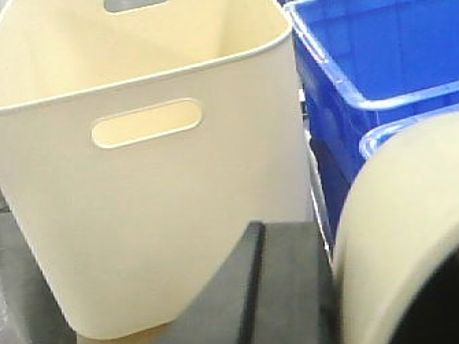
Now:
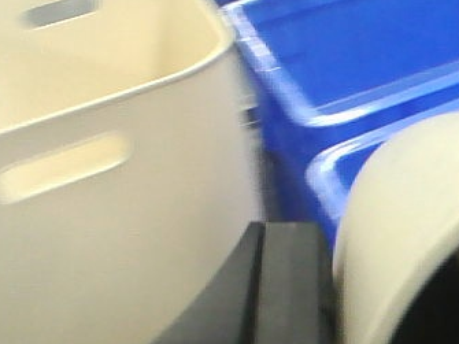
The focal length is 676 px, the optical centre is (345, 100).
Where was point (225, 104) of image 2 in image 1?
[284, 84]
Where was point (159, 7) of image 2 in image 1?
[223, 2]
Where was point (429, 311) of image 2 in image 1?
on the gripper
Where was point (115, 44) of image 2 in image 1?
[181, 33]
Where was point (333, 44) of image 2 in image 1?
[379, 46]
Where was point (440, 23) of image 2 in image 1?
out of view
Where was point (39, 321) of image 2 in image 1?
[109, 263]
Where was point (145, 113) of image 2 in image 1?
[217, 84]
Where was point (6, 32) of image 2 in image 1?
[85, 15]
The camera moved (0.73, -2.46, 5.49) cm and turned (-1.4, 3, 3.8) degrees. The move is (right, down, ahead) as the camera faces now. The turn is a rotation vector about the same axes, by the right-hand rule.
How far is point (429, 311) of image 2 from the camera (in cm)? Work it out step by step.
Match in image 1: it moves with the camera, so can't triangulate
Depth: about 9.4 cm
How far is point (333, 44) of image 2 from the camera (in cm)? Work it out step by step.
Match in image 1: (379, 46)
Lens distortion: small
Corrected for the turn = (379, 46) rotated by (1.4, -3, -3.8) degrees = (339, 28)
Parallax in y = 28 - 44 = -16 px
Pixels from centre = 28 - 100 = -72 px
Depth = (focal length * move down - pixels from centre * move ahead) / parallax = (676 * (-2.46) - (-72) * 5.49) / (-16) = (-1662.96 - (-395.28)) / (-16) = -1267.68 / (-16) = 79.2 cm
